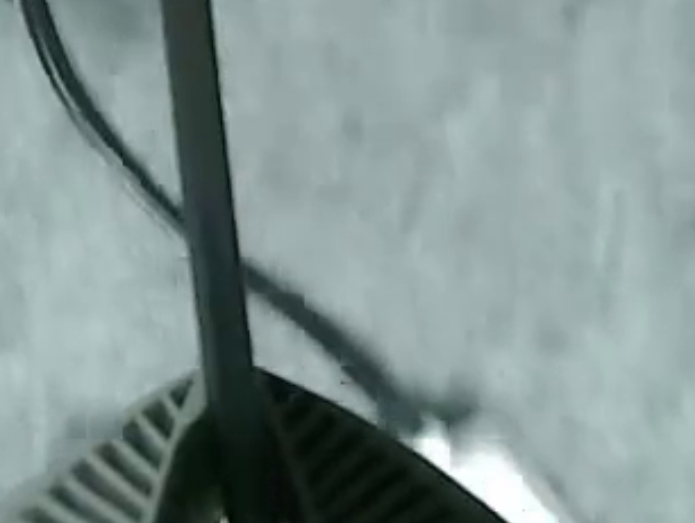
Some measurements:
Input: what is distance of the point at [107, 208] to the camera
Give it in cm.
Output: 20.0 cm
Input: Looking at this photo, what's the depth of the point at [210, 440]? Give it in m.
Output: 0.119 m
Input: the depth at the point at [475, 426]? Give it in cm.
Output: 21.3 cm
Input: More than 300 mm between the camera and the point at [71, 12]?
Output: No
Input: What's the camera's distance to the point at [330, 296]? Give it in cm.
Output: 20.2 cm
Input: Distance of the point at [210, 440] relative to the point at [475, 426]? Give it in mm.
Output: 105 mm
